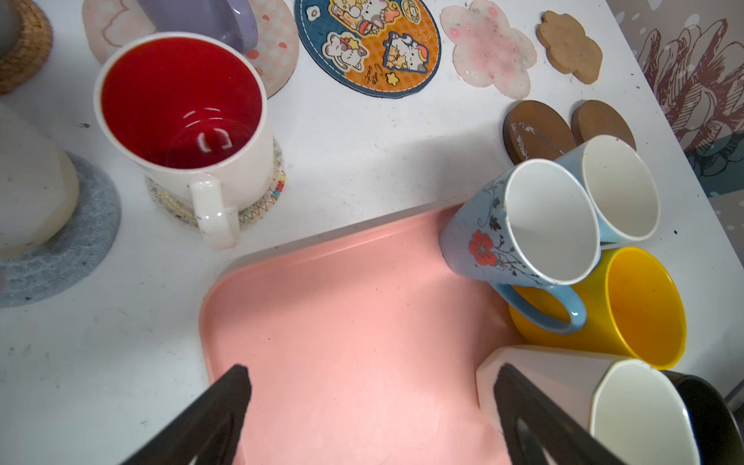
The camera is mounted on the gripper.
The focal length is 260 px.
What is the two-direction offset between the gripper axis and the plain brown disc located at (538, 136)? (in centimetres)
Right 21.5 cm and up 3.4 cm.
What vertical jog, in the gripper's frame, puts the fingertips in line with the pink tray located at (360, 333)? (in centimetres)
Down 8.9 cm.
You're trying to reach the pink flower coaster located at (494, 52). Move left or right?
Right.
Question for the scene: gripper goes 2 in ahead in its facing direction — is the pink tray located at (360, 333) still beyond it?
Yes.
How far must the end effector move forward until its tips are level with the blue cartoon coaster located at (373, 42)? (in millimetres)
301 mm.
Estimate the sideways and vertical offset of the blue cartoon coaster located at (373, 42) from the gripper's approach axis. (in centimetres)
Right 0.4 cm and up 13.0 cm.
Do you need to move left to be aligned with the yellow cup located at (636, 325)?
No.
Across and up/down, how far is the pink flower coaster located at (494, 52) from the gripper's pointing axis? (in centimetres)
Right 17.2 cm and up 12.7 cm.
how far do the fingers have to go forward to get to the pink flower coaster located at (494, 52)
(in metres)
0.362 m.
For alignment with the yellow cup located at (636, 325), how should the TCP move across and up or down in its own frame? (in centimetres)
Right 21.6 cm and down 7.4 cm.
